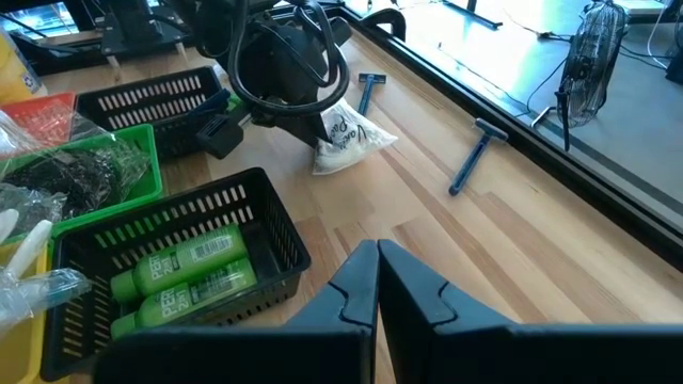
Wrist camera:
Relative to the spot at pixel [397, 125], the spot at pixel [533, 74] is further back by 184.2 centimeters.
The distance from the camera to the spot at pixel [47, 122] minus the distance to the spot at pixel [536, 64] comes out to -202.5 centimeters.
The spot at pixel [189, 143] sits 38.0 centimeters from the camera.
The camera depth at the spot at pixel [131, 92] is 40.9 centimeters.
